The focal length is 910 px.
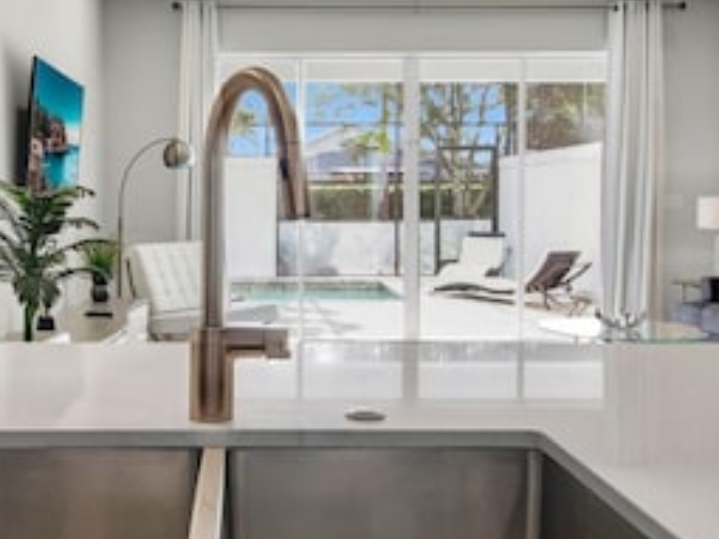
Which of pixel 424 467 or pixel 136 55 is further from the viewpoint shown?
pixel 136 55

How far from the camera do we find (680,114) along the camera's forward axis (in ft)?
23.0

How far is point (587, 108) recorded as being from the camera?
701 centimetres

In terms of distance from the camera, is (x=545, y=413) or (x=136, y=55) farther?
(x=136, y=55)

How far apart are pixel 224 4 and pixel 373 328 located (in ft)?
8.61

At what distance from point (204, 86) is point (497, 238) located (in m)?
2.44

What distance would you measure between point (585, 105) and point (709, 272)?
1517 millimetres

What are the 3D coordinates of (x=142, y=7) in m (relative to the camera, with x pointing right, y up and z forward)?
(-1.59, 1.91, 6.42)

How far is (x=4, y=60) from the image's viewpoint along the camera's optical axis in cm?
366

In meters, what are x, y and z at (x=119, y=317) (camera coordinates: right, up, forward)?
(-1.23, -0.24, 4.56)

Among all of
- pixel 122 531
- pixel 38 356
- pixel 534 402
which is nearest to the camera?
pixel 122 531

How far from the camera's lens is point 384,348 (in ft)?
4.92

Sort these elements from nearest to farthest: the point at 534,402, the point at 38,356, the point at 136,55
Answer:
1. the point at 534,402
2. the point at 38,356
3. the point at 136,55

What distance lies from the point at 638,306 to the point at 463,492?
19.9 feet

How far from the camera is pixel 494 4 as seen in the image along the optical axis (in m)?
6.79

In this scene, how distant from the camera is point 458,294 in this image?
7.00 meters

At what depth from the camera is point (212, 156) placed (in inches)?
38.9

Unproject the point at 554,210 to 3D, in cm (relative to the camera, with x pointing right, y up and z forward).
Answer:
(142, 45, 701)

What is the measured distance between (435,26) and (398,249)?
5.46ft

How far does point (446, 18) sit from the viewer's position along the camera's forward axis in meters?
6.77

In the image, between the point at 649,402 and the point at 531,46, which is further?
the point at 531,46

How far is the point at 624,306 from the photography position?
22.4ft

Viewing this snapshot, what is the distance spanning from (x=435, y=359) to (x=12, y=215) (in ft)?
8.03
